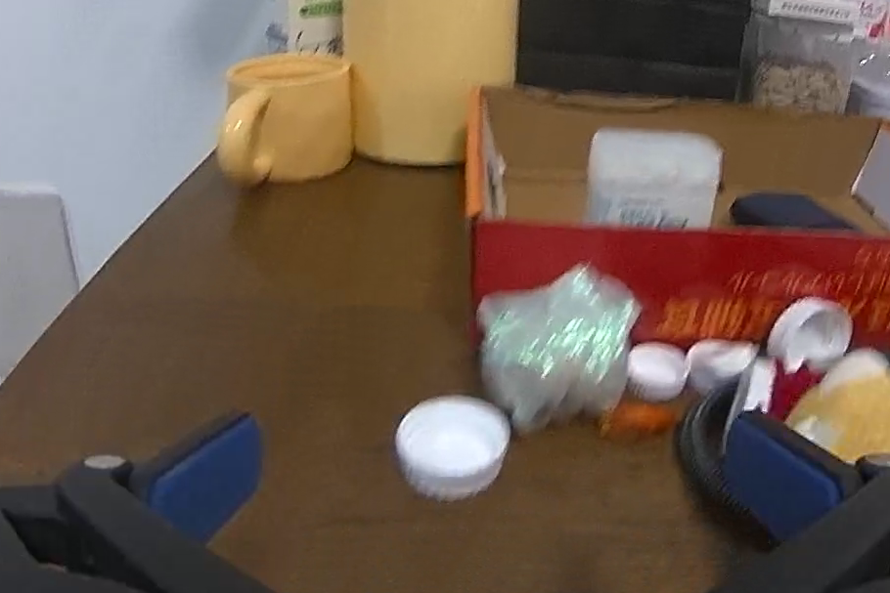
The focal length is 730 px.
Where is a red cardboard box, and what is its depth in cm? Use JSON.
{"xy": [757, 275], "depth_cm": 32.1}
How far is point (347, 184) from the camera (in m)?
0.526
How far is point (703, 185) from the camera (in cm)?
36.4
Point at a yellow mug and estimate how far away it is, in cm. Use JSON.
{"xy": [288, 114], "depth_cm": 50.3}
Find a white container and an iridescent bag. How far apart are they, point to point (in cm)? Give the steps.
White container: at (654, 178), depth ≈ 36.2 cm
Iridescent bag: at (556, 354), depth ≈ 26.8 cm
Difference across the image ≈ 9.3 cm
Depth difference = 36.2 - 26.8 = 9.4 cm
Straight-line distance = √(difference across the image² + depth difference²) = √(9.3² + 9.4²) = 13.2 cm
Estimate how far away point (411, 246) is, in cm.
44.2
